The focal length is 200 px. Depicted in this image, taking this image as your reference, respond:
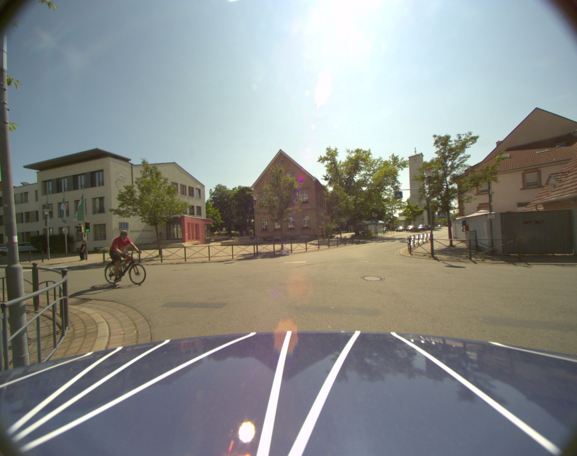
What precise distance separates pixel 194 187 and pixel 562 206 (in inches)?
1638

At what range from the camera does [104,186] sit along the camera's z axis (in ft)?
79.0

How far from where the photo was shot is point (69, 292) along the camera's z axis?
261 inches

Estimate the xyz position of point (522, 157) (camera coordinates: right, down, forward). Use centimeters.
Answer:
(2700, -848, 2349)

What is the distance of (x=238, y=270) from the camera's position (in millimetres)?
9519

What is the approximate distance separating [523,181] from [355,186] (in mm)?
18350

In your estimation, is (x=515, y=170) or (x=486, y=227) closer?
(x=486, y=227)

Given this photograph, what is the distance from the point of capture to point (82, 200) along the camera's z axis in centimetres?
2159

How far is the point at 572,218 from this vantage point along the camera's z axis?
8688 mm

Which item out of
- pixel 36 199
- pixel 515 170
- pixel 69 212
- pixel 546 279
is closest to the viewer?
pixel 546 279

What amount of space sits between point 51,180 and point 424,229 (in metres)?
74.6

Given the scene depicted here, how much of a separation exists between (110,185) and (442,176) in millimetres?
33155

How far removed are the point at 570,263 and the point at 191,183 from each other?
134 feet

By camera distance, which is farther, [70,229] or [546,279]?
[70,229]

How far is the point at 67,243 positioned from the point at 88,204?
5330mm

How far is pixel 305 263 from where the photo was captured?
1062 cm

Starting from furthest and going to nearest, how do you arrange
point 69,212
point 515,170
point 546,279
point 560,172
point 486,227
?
point 69,212 → point 515,170 → point 560,172 → point 486,227 → point 546,279

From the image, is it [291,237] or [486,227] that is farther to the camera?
[291,237]

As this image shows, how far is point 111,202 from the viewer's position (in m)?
23.8

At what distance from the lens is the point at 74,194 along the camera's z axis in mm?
25834

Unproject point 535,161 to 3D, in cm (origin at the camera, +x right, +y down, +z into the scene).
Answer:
(2587, -720, 2128)

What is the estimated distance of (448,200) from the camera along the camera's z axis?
13.7m

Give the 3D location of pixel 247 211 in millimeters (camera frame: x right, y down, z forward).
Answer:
(-10438, -4620, 50649)
